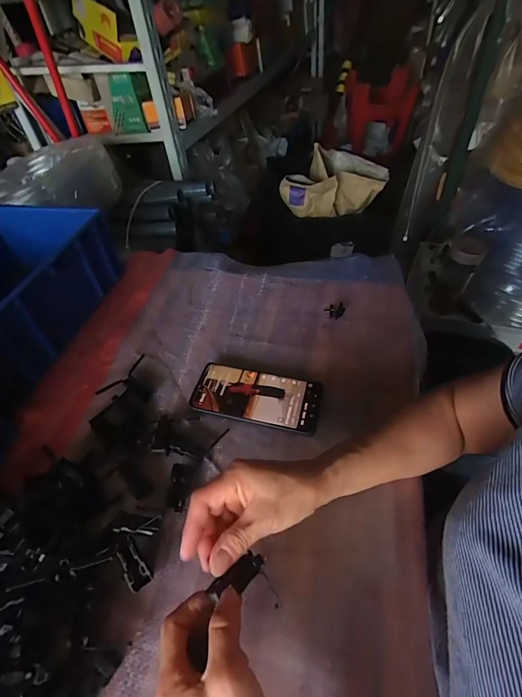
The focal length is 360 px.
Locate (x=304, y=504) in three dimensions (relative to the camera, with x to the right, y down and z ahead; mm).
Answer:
(35, 126, 289)

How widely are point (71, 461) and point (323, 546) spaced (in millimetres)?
293

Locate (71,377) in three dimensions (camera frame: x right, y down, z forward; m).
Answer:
(-0.280, 0.043, 0.530)

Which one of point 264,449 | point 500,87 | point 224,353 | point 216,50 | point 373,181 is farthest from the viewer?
point 373,181

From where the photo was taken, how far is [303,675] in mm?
289

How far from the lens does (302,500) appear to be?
28.9cm

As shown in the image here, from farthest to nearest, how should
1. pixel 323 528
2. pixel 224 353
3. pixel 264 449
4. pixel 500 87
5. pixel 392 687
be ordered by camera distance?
pixel 500 87, pixel 224 353, pixel 264 449, pixel 323 528, pixel 392 687

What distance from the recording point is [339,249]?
1.303 meters

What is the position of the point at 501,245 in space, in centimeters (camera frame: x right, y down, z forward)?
(52.0, -22.2, 77.6)

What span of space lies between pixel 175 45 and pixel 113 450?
1.031 meters

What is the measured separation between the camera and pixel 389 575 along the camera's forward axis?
332mm

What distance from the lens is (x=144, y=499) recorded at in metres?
0.394

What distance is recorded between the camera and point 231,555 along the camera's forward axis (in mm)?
275

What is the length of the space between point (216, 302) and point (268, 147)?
1292mm

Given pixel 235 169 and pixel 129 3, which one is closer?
pixel 129 3

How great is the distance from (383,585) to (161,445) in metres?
0.270

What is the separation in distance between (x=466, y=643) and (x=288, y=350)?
0.369m

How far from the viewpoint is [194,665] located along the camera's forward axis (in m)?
0.243

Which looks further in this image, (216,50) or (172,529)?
(216,50)

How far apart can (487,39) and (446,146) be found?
225 millimetres

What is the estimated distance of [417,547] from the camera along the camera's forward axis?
351 millimetres

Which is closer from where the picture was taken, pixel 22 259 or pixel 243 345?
pixel 243 345

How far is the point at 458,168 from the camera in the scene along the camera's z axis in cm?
116.4
